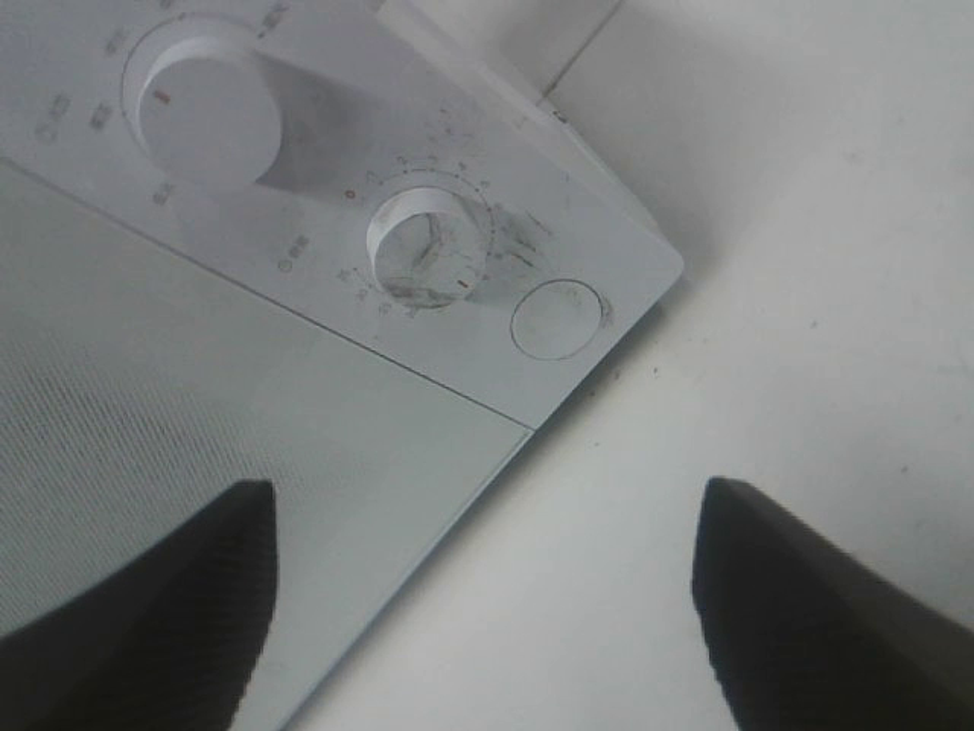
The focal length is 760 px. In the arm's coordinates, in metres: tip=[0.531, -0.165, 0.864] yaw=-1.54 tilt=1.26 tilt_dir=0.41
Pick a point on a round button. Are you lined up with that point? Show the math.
Round button: pixel (556, 320)
Where the gripper would land if lowered vertically: (883, 700)
Offset right in the image ≈ -0.053 m
Offset up in the image ≈ 0.135 m
Image right, in the arm's axes = (cos(yaw), sin(yaw)) = (cos(-1.54), sin(-1.54)) = (0.031, -1.000)
Image up, in the arm's axes = (-sin(yaw), cos(yaw)) = (1.000, 0.031)
Move = offset right * image right + offset up * image up = -0.053 * (0.031, -1.000) + 0.135 * (1.000, 0.031) = (0.133, 0.057) m
New position = tip + move = (0.531, -0.165) + (0.133, 0.057) = (0.664, -0.108) m
Length of the move = sqrt(0.133^2 + 0.057^2) = 0.145 m
Lined up (within 0.02 m)? 0.145 >= 0.02, so no
